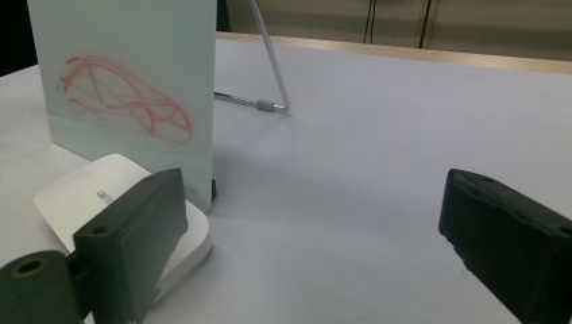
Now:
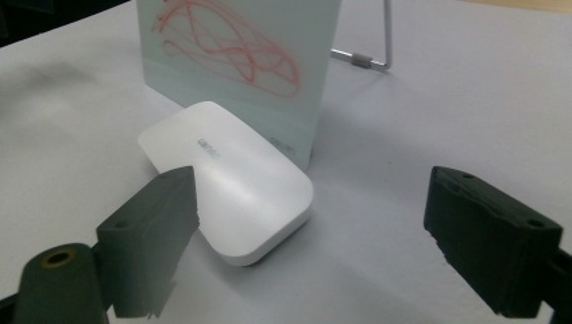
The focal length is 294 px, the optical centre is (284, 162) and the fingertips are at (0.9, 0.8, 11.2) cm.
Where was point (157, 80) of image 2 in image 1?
[64, 138]
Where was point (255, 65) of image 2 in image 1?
[154, 116]
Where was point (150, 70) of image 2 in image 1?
[57, 129]
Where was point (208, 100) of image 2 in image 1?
[114, 153]
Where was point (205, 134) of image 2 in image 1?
[105, 185]
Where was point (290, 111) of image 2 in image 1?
[188, 155]
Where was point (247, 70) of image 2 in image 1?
[147, 122]
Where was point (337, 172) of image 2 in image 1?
[241, 207]
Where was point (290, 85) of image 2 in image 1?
[185, 132]
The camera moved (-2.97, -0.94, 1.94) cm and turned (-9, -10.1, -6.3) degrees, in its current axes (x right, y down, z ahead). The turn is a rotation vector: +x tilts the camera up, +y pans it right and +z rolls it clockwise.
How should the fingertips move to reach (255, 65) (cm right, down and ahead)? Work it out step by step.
In image 1: (154, 116)
Lens distortion: small
Without the rotation = (154, 116) rotated by (9, 10.1, 6.3) degrees = (216, 60)
Parallax in x = 216 - 255 = -39 px
Pixels from centre = 216 - 284 = -68 px
Depth = (focal length * move right - pixels from centre * move ahead) / parallax = (294 * (-2.97) - (-68) * 1.94) / (-39) = (-873.18 - (-131.92)) / (-39) = -741.26 / (-39) = 19.0 cm
Right of the camera = (x - centre x) * depth / focal length = (255 - 284) * 19.0 / 294 = -1.9 cm
Down from the camera = (y - centre y) * depth / focal length = (65 - 162) * 19.0 / 294 = -6.3 cm
Offset = (right, down, depth) - fingertips = (-1.9, -6.3, 19.0) - (0.9, 0.8, 11.2) = (-2.8, -7.1, 7.8) cm
If I closed now, would that point be between the fingertips? no
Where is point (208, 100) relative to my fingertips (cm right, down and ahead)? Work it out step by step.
In image 1: (114, 153)
Lens distortion: small
Without the rotation = (114, 153) rotated by (9, 10.1, 6.3) degrees = (179, 94)
Parallax in x = 179 - 208 = -29 px
Pixels from centre = 179 - 284 = -105 px
Depth = (focal length * move right - pixels from centre * move ahead) / parallax = (294 * (-2.97) - (-105) * 1.94) / (-29) = (-873.18 - (-203.7)) / (-29) = -669.48 / (-29) = 23.1 cm
Right of the camera = (x - centre x) * depth / focal length = (208 - 284) * 23.1 / 294 = -6.0 cm
Down from the camera = (y - centre y) * depth / focal length = (100 - 162) * 23.1 / 294 = -4.9 cm
Offset = (right, down, depth) - fingertips = (-6.0, -4.9, 23.1) - (0.9, 0.8, 11.2) = (-6.9, -5.7, 11.9) cm
If I closed now, would that point be between the fingertips? no
